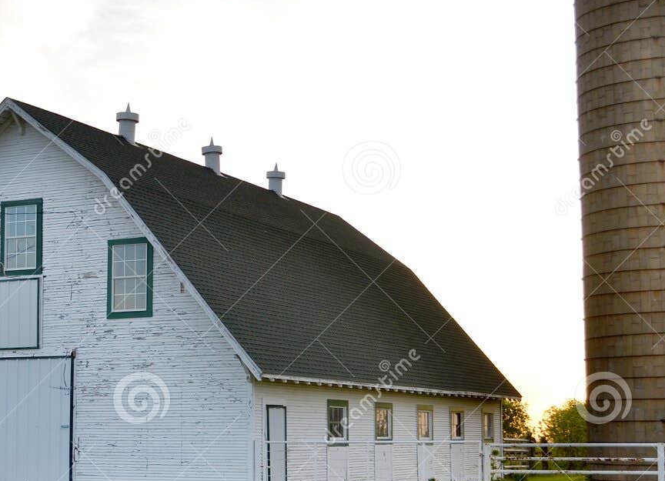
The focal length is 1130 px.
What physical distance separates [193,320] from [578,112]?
36.9ft

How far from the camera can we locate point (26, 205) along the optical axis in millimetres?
24077

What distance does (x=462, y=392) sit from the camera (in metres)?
31.5

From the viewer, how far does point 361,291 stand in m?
31.9

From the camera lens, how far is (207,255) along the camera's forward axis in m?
23.6

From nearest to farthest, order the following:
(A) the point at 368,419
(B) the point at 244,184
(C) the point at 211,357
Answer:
(C) the point at 211,357
(A) the point at 368,419
(B) the point at 244,184

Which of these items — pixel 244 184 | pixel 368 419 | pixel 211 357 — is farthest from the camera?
pixel 244 184

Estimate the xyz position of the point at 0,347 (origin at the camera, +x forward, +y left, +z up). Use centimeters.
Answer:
(2378, 716, -230)

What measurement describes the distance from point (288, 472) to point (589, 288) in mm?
8921

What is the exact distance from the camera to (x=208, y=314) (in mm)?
21361

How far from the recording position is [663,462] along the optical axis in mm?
19242

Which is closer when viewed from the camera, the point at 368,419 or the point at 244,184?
the point at 368,419

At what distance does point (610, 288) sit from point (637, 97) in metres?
4.38

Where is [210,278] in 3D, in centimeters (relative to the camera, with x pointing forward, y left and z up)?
(2263, 247, -78)

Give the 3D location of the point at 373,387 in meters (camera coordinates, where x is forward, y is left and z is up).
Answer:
(25.82, -0.94, -3.38)

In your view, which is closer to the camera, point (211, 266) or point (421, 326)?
point (211, 266)

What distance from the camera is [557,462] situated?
1371 inches

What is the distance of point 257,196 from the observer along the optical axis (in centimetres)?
3181

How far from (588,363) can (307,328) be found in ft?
22.7

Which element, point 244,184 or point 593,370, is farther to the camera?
point 244,184

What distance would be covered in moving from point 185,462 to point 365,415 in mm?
6042

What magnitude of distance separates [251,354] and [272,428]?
1.97 m

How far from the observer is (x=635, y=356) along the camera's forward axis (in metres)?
25.6
